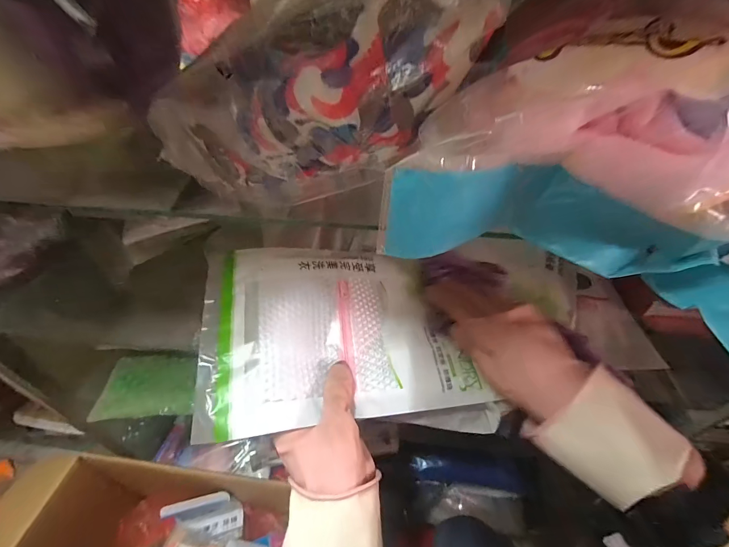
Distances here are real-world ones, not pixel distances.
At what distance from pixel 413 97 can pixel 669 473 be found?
293 mm

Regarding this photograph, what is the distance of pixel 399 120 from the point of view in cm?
15.9

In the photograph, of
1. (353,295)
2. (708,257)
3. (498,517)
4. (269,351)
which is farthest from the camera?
(498,517)

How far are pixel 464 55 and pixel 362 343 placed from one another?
23.7 centimetres

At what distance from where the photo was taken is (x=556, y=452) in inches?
10.10

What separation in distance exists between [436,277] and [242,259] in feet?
0.683

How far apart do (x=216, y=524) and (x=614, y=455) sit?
62.4 cm

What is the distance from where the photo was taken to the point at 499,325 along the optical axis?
0.293 metres

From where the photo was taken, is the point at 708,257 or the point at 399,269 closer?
the point at 708,257

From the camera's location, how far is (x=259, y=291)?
0.307 meters

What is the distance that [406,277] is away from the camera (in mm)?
362

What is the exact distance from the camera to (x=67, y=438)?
0.743 metres

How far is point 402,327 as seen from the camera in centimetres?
32.9

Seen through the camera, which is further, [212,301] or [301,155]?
[212,301]

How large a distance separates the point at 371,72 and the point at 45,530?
725 mm

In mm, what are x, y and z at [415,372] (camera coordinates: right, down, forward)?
(47, 92, 303)

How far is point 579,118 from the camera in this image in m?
0.122

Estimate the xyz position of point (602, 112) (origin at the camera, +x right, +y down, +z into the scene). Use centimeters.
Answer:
(8.7, -5.9, 11.9)

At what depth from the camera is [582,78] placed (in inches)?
4.55

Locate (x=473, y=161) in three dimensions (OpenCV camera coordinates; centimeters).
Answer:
(4.4, -4.5, 13.1)

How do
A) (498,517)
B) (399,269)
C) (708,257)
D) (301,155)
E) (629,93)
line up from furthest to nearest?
(498,517) > (399,269) > (301,155) > (708,257) > (629,93)

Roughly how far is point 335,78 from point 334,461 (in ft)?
0.792
